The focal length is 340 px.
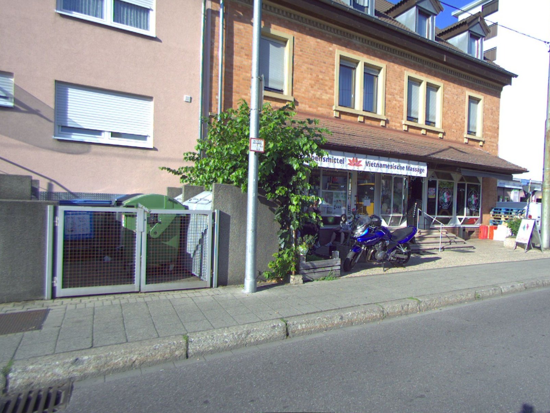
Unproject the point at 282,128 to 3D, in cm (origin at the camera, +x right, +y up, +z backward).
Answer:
(16, 147, -664)

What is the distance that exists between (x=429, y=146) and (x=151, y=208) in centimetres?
1050

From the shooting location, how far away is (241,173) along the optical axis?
648 centimetres

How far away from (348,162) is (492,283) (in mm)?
5186

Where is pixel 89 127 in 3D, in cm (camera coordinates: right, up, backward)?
(-457, 187, -876)

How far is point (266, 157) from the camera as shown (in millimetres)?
5674

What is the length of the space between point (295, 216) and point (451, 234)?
29.3 ft

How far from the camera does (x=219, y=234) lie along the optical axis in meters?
5.62

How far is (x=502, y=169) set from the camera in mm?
13989

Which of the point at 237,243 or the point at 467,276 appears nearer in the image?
the point at 237,243

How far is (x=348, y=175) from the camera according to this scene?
475 inches

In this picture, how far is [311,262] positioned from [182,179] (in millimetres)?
3624

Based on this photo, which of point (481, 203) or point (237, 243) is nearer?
point (237, 243)

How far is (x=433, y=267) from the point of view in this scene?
7.58 metres

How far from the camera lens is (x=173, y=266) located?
691 centimetres

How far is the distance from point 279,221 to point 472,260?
581 cm

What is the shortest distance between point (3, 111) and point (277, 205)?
21.2 ft

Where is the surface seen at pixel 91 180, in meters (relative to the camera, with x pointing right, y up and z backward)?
(-4.45, 0.60, -8.58)

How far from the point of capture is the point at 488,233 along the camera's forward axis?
50.7ft

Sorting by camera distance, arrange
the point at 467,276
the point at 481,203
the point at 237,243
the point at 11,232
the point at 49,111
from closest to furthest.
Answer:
the point at 11,232, the point at 237,243, the point at 467,276, the point at 49,111, the point at 481,203

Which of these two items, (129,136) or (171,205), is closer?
(171,205)

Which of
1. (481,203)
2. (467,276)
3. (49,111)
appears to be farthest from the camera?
(481,203)

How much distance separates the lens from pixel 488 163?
13.2m
